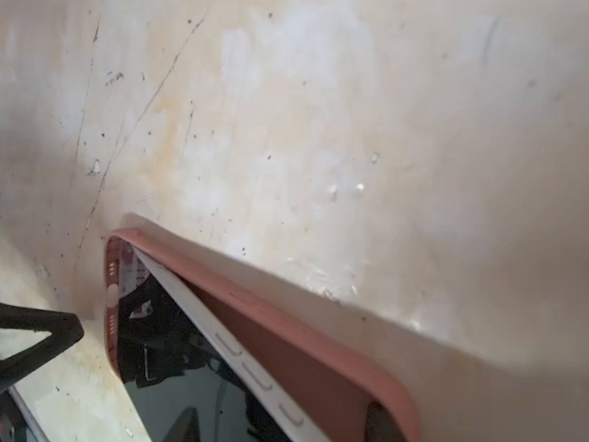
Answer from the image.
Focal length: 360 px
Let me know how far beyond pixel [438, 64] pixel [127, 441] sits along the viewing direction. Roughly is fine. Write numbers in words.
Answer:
Twelve centimetres
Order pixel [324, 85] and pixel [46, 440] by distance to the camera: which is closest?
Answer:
Pixel [324, 85]
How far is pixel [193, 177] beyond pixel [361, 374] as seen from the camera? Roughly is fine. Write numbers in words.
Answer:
Three centimetres
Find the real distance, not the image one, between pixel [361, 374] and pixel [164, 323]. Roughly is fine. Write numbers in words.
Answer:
Eight centimetres
